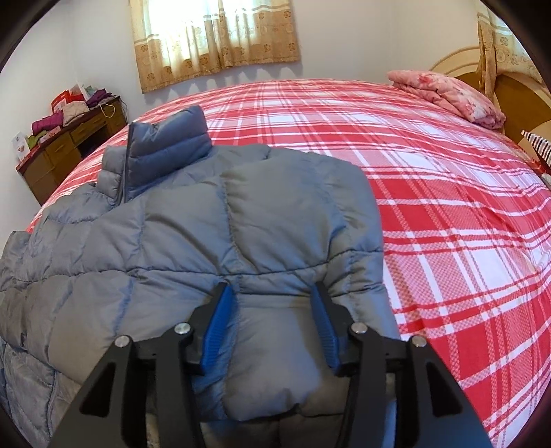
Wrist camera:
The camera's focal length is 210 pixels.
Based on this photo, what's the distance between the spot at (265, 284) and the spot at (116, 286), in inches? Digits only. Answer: 3.7
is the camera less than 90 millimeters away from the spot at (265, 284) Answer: No.
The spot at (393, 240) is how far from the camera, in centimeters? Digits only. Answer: 14.5
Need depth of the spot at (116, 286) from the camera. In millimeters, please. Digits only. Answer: 107
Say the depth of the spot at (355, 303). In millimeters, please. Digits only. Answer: 94
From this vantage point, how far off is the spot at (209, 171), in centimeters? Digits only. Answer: 17.9
